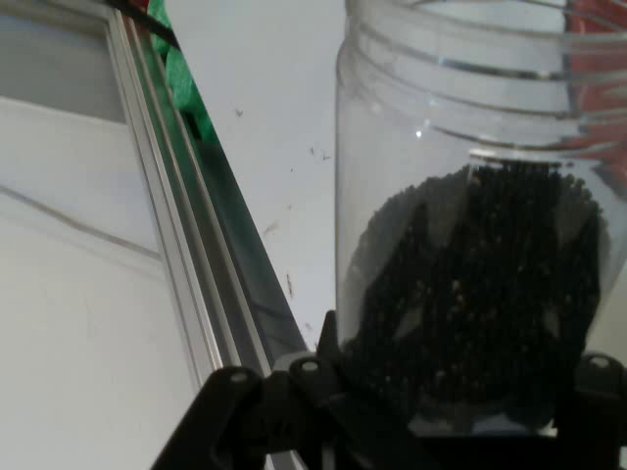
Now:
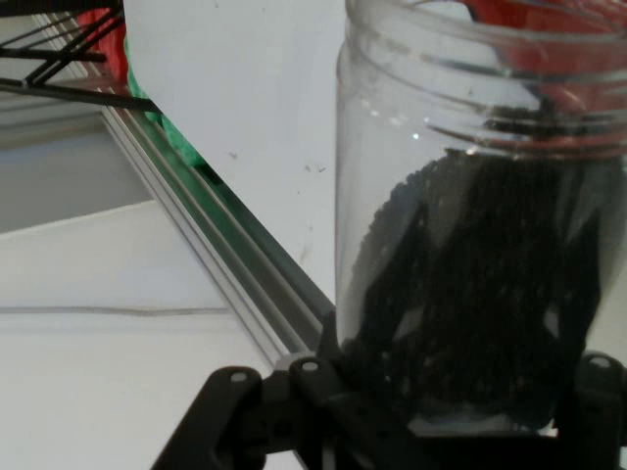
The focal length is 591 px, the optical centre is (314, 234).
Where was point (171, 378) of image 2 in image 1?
[79, 297]
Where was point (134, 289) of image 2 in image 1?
[74, 199]
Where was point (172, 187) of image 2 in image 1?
[152, 120]
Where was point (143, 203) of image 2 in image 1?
[114, 123]
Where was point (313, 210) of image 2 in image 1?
[301, 191]
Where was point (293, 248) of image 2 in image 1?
[262, 219]
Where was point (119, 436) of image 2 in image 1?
[5, 330]
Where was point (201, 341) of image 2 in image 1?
[121, 274]
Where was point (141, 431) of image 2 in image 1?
[29, 334]
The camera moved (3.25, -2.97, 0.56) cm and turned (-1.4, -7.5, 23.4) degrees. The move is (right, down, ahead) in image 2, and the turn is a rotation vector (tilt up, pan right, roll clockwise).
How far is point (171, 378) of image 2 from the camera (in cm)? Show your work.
Same point in image 1: (79, 297)
Lens distortion: small
Corrected for the turn = (79, 297) rotated by (1.4, 7.5, -23.4) degrees = (202, 350)
Parallax in x = 202 − 171 = 31 px
Pixels from centre = 202 − 314 = -112 px
Depth = (focal length × move right − pixels from centre × move ahead) ÷ parallax = (591 × 3.25 − (-112) × 0.56) ÷ 31 = (1920.75 − (-62.72)) ÷ 31 = 1983.47 ÷ 31 = 64.0 cm
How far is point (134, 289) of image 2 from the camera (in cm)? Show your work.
Same point in image 1: (74, 199)
Lens distortion: small
Corrected for the turn = (74, 199) rotated by (1.4, 7.5, -23.4) degrees = (161, 266)
Parallax in x = 161 − 134 = 27 px
Pixels from centre = 161 − 314 = -153 px
Depth = (focal length × move right − pixels from centre × move ahead) ÷ parallax = (591 × 3.25 − (-153) × 0.56) ÷ 27 = (1920.75 − (-85.68)) ÷ 27 = 2006.43 ÷ 27 = 74.3 cm
